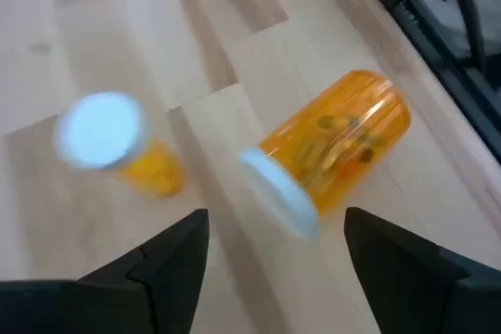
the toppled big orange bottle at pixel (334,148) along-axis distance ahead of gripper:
1.1 centimeters
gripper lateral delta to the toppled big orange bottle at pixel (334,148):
2.1 centimeters to the right
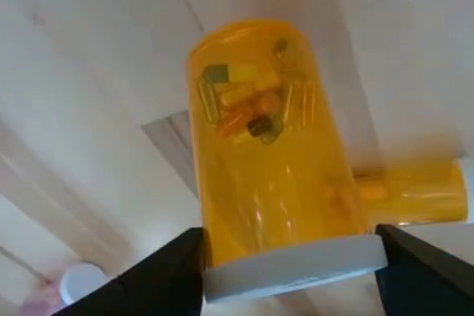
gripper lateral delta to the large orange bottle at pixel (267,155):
0.7 centimeters to the left
